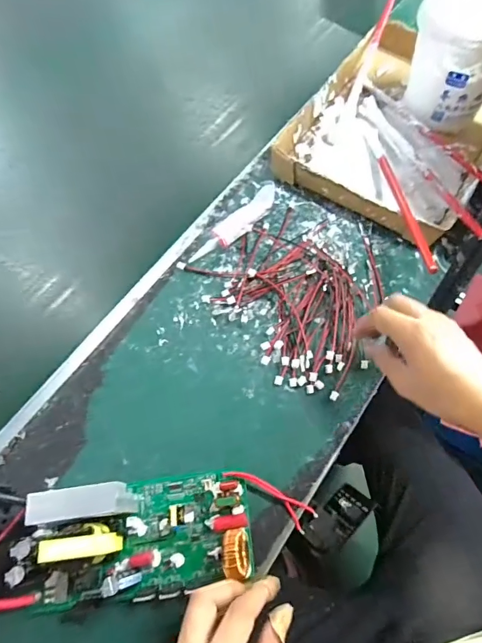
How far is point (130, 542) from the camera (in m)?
0.313
